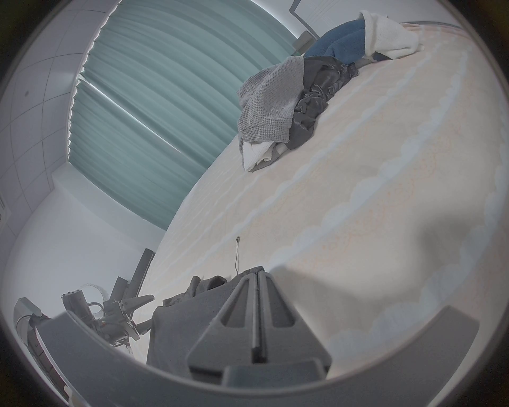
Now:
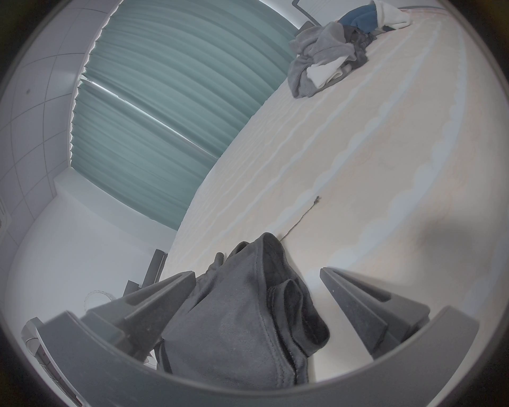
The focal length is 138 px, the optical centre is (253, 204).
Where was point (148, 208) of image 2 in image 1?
[139, 208]
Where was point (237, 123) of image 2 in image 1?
[225, 136]
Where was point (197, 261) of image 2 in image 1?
[158, 294]
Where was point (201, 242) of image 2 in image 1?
[162, 278]
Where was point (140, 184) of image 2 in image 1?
[132, 186]
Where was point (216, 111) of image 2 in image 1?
[204, 123]
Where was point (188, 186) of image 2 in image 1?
[177, 192]
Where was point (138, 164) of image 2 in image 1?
[130, 168]
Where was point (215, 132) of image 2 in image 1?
[203, 143]
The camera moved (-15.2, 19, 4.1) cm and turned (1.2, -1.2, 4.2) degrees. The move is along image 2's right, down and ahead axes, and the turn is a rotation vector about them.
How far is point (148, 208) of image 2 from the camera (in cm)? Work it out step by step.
In image 1: (139, 208)
Lens distortion: too large to triangulate
Estimated depth ~ 195.9 cm
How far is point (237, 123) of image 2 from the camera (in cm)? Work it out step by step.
In image 1: (225, 136)
Lens distortion: too large to triangulate
Estimated depth ~ 134.0 cm
